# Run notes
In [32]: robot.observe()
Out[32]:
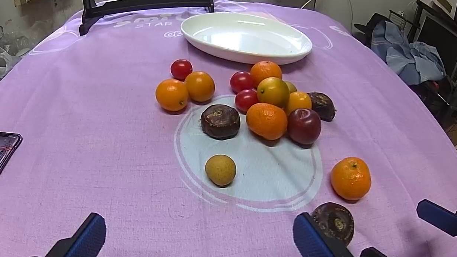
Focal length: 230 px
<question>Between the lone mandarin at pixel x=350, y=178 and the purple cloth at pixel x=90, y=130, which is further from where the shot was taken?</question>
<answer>the purple cloth</answer>
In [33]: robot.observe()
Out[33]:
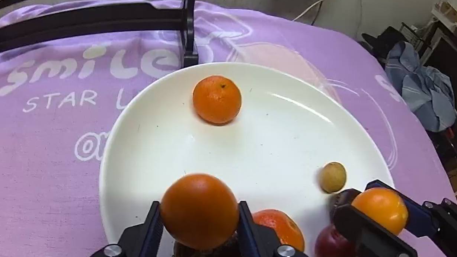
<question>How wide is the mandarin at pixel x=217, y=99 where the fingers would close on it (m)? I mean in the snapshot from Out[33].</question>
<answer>0.044 m</answer>
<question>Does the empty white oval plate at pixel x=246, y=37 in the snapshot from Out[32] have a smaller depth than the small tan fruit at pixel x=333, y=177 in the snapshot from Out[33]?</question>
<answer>no</answer>
